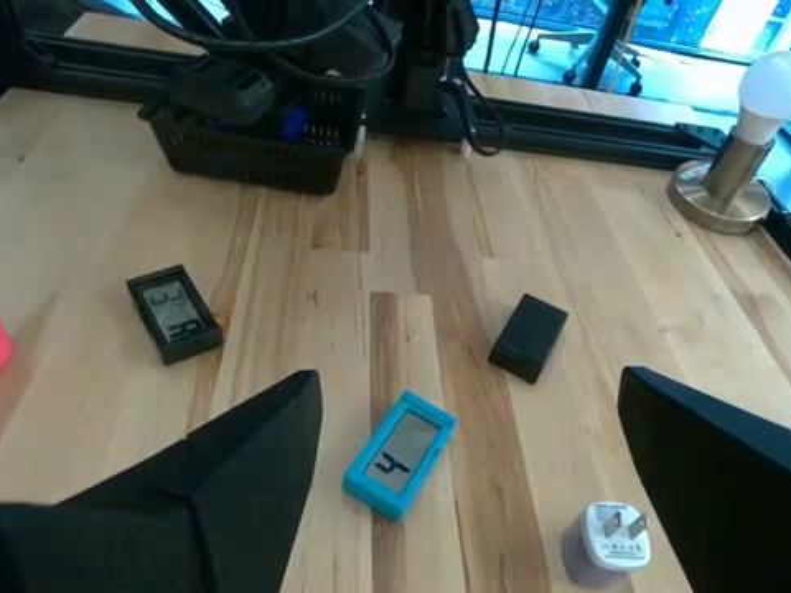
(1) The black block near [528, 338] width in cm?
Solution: 3.2 centimeters
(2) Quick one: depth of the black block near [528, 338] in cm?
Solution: 35.5 centimeters
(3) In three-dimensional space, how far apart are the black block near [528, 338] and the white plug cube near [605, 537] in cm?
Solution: 13.7 centimeters
